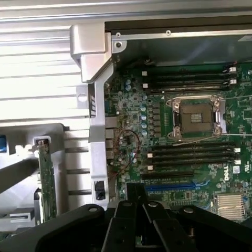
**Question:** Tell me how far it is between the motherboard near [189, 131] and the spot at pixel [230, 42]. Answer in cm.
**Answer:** 15.2 centimeters

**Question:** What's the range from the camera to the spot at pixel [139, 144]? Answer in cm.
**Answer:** 35.6 centimeters

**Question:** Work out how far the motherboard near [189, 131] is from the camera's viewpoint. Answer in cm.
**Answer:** 35.7 centimeters

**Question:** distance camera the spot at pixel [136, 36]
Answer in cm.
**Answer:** 20.4 centimeters

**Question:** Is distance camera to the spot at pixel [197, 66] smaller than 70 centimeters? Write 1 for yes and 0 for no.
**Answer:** 1

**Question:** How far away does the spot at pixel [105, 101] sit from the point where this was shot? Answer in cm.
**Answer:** 35.2 centimeters

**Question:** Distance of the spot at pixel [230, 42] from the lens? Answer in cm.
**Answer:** 25.7 centimeters

